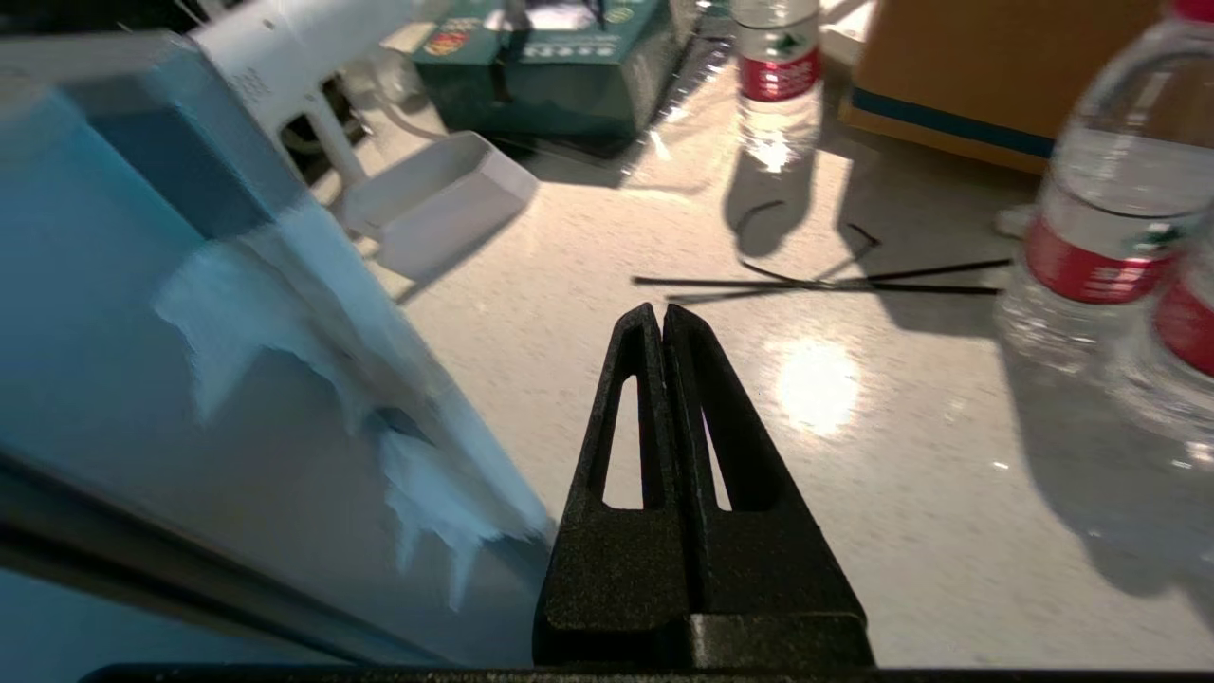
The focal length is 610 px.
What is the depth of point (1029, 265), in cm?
32.9
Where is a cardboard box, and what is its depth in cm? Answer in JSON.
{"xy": [975, 69], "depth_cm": 38.6}
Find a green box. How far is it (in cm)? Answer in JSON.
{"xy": [575, 83], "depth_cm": 54.0}
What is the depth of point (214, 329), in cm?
10.4
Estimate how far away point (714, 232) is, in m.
0.477
